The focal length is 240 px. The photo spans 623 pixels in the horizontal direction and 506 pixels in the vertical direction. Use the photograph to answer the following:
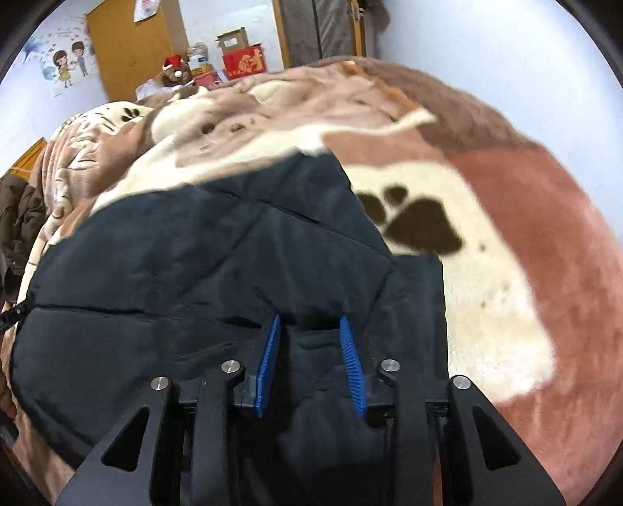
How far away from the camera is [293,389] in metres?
0.105

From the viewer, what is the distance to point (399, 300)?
0.127 meters

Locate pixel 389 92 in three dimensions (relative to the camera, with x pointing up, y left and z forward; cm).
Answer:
(36.0, -16.8, 39.7)

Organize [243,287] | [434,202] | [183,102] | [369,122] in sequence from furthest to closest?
[183,102]
[369,122]
[434,202]
[243,287]

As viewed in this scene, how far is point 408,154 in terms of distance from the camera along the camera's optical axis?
25.9 cm

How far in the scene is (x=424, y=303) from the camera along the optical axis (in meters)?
0.125

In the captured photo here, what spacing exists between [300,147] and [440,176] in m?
0.198

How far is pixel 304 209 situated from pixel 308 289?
0.050 meters

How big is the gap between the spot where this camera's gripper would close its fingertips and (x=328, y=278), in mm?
28

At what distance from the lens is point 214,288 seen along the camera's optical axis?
13.7 centimetres

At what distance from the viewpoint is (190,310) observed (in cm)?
13.1

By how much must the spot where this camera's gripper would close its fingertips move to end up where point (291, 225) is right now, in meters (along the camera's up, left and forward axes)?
(0.058, 0.013, 0.014)

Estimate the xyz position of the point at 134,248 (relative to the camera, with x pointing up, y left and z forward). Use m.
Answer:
(0.009, 0.127, 0.138)

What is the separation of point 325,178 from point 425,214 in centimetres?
11.1

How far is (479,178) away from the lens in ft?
0.645

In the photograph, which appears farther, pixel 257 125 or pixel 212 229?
pixel 257 125

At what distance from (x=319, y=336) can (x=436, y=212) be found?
16.4 centimetres

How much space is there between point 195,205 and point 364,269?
0.126 meters

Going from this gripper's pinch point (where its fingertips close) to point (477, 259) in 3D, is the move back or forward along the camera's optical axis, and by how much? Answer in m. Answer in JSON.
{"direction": "forward", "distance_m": 0.032}

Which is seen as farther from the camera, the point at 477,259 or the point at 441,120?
the point at 441,120

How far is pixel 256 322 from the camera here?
0.416ft

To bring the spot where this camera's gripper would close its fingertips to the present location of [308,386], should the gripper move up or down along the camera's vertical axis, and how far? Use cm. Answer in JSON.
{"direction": "down", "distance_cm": 2.5}

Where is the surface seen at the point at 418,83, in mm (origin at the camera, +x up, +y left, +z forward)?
(408, -248, 393)

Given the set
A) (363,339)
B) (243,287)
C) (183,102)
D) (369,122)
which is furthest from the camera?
(183,102)

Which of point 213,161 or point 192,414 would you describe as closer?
point 192,414

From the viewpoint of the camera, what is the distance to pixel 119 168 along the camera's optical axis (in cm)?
41.8

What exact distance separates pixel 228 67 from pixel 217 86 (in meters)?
1.681
